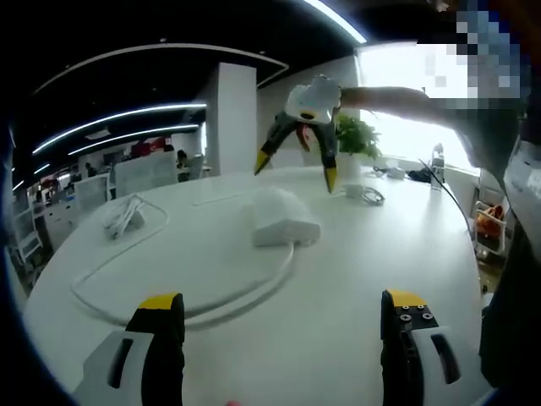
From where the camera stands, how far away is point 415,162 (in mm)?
1687

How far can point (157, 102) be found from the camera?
285.4cm

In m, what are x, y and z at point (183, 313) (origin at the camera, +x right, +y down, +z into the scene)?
(-0.056, 0.063, 0.082)

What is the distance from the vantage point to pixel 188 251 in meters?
0.189

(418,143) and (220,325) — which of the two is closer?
(220,325)

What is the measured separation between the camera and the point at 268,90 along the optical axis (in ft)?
10.939

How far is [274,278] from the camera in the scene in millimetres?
149

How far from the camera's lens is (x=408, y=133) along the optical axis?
167.8cm

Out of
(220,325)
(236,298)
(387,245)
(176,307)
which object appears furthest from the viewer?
(387,245)

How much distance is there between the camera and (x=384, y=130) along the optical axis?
1941mm

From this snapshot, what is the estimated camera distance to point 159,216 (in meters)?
0.302

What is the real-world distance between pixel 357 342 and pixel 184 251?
195 millimetres

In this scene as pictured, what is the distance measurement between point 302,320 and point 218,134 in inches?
112.92

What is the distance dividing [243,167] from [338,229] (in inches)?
110.17

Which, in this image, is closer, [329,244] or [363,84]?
[329,244]

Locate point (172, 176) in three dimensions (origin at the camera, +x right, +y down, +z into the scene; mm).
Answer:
(-717, -219, 1066)

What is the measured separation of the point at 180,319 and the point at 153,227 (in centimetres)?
24.3

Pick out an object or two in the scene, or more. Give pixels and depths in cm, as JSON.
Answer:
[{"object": "power strip", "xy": [283, 222], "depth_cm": 21.6}, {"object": "worktop", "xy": [355, 254], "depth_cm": 17.8}]
